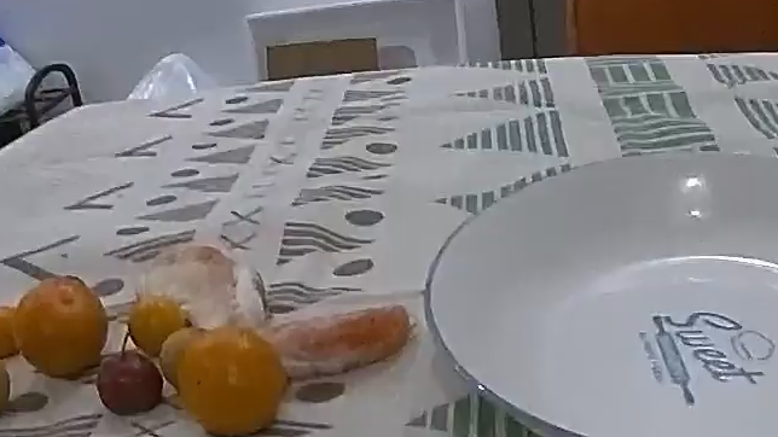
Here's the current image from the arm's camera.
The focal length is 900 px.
After turning this image 90 degrees to the left, is the orange seen at (230, 368) in the top or bottom half?
Answer: Bottom.
Is the white plate seen at (706, 319) closer to the image's left edge than to its right edge?
Answer: No.
If you push the white plate seen at (706, 319) toward the centre of the photo, on which side of it are you, left or right?
Answer: Right.
